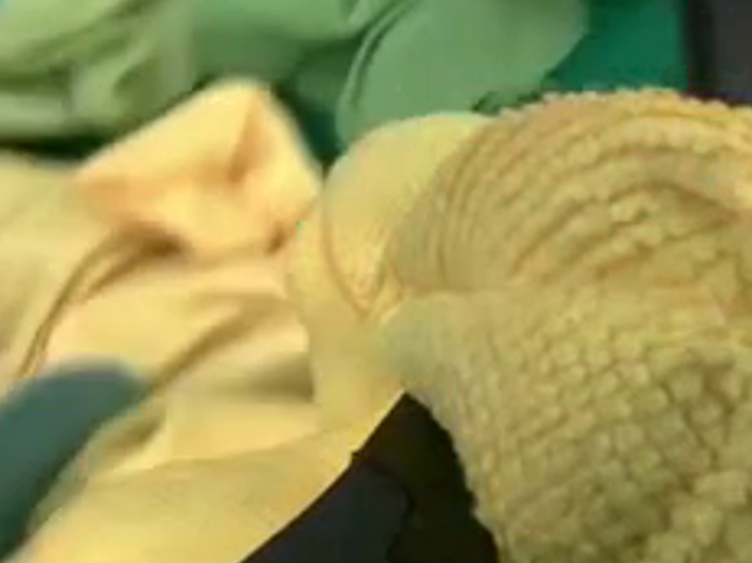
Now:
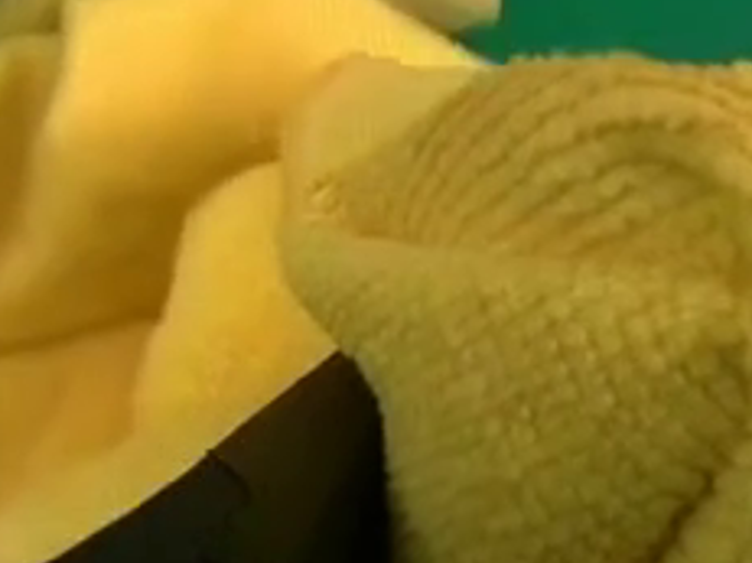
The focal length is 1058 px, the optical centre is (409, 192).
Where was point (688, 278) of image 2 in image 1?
moved
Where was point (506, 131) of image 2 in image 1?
moved
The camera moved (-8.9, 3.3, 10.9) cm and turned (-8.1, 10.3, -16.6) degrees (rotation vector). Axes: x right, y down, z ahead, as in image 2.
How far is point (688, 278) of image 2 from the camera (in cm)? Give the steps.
Match in image 1: it moved, so can't triangulate
Depth ≈ 7.0 cm
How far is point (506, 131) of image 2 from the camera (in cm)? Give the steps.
Match in image 1: it moved, so can't triangulate
Depth ≈ 7.7 cm
